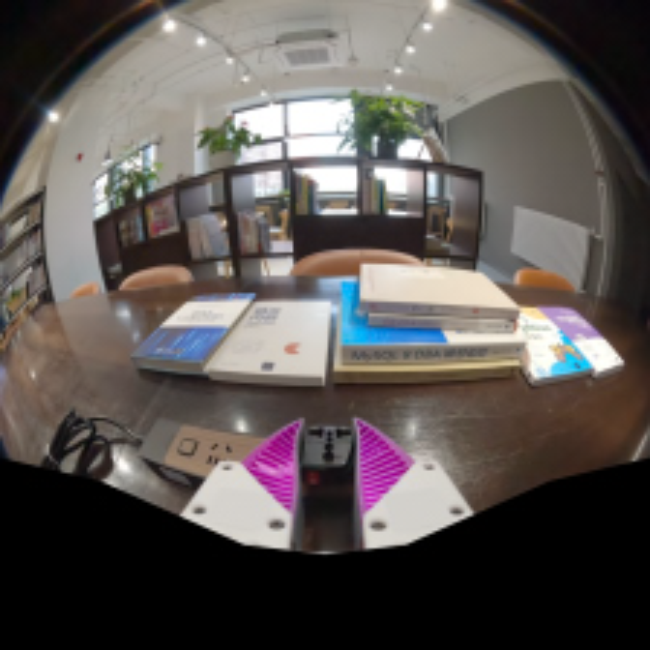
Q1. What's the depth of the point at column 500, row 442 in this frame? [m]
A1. About 0.203 m.

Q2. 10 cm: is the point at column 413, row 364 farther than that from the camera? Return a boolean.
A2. True

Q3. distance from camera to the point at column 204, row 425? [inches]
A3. About 9.9 in.

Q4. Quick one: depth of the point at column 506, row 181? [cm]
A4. About 267.7 cm.

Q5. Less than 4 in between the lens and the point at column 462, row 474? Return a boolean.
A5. False

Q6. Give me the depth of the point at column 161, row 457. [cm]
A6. About 17.2 cm.

